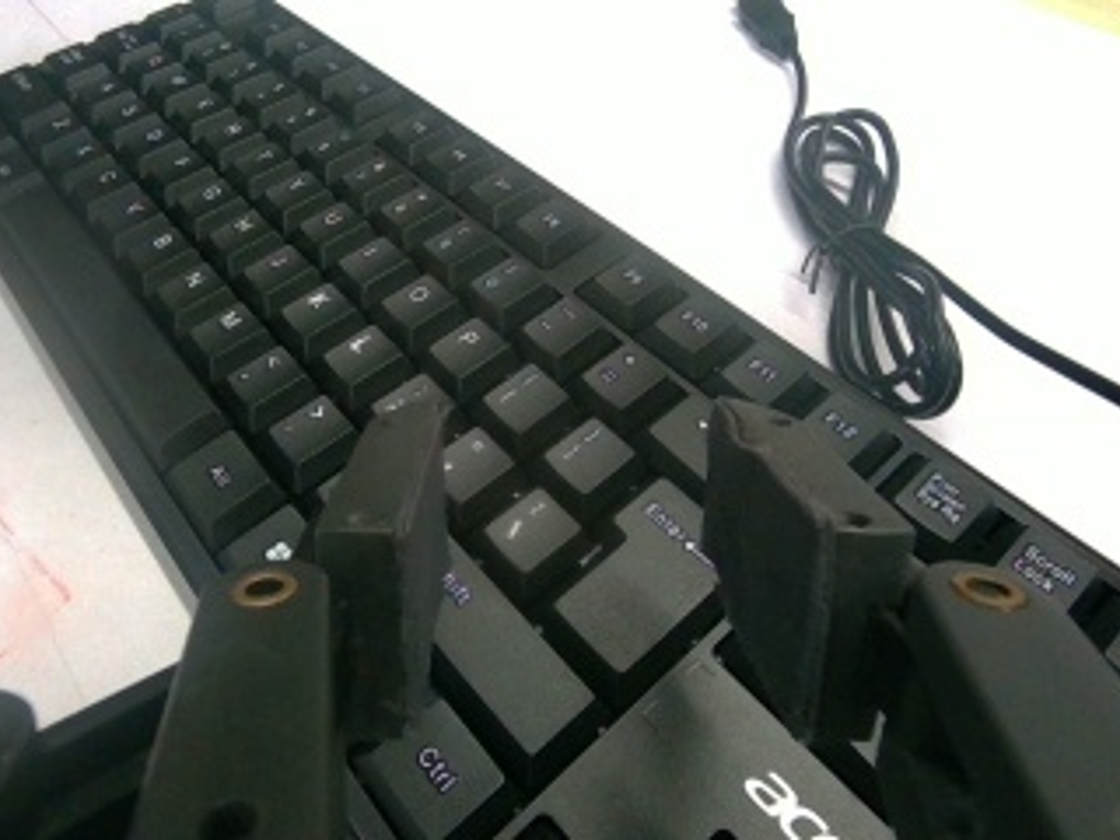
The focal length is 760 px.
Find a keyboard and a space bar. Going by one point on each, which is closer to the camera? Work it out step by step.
Keyboard: at (285, 260), depth ≈ 18.7 cm
Space bar: at (162, 404), depth ≈ 16.5 cm
Depths: 16.5 < 18.7
Answer: space bar
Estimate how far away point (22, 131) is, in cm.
23.4
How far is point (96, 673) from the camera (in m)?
0.147
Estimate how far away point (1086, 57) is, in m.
0.274
